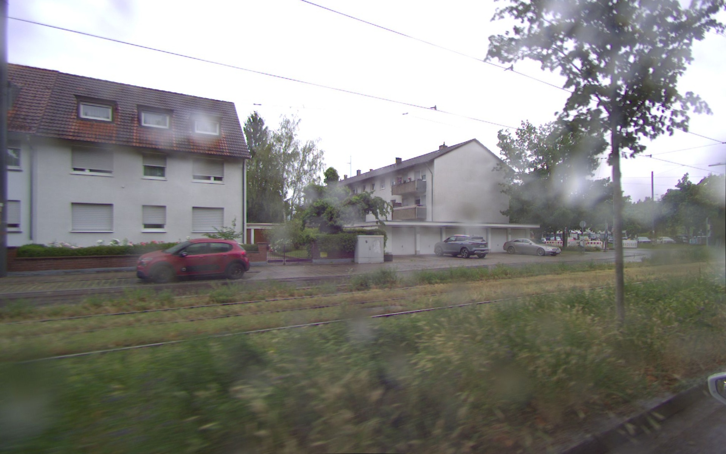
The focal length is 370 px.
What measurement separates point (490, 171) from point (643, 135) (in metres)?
39.8

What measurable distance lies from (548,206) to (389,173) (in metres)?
18.1

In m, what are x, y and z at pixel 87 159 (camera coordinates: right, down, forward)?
(-14.55, -3.54, 19.43)

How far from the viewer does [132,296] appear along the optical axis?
8.87 meters

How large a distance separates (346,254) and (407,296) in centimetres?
1231

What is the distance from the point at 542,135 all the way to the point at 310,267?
1377cm

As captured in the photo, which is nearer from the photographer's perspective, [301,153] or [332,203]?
[332,203]

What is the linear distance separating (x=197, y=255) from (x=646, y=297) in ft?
43.9

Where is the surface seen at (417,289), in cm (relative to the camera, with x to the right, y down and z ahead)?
(146, 162, 1051)

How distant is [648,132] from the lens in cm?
459

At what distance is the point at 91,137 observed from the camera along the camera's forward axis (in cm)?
1900

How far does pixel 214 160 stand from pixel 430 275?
1591 centimetres

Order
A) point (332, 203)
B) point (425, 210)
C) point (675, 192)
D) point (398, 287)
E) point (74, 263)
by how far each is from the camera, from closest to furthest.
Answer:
point (398, 287), point (74, 263), point (332, 203), point (425, 210), point (675, 192)

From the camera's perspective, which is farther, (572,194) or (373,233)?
(572,194)

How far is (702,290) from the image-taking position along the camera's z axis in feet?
22.3

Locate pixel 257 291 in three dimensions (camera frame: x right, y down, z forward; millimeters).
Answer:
(-2859, 1570, 9861)

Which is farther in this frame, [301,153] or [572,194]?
[301,153]

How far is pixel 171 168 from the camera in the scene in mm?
21266

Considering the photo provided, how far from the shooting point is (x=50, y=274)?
13.6m

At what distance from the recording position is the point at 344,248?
21272mm

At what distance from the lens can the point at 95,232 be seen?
1947cm

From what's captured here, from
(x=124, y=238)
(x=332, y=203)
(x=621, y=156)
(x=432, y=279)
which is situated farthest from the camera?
(x=332, y=203)

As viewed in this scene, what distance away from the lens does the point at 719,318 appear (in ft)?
18.9
